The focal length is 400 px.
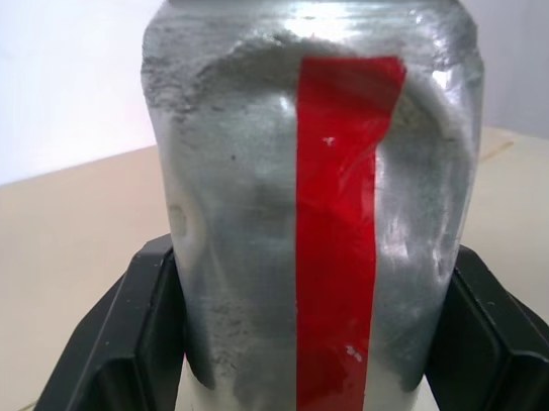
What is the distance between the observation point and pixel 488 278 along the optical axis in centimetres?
7.2

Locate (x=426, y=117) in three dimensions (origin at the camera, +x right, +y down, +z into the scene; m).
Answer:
(0.021, -0.012, 0.058)

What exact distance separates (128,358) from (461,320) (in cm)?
5.4

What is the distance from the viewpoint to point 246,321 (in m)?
0.063

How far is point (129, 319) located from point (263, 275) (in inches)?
0.91

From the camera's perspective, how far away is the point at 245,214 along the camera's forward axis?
58mm

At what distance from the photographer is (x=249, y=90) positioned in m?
0.055

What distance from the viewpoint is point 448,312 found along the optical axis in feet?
0.233

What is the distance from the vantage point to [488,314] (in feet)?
0.211

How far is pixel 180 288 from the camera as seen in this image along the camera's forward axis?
77 millimetres

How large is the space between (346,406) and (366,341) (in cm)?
1.5

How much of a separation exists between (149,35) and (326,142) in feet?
0.102

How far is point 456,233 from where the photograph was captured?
0.065 m

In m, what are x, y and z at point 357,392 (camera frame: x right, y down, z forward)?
(0.014, 0.033, 0.069)

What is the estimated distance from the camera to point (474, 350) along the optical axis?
0.065 metres

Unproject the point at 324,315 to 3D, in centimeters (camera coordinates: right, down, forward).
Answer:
(0.8, 1.7, 6.2)

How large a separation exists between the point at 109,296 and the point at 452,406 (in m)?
0.064
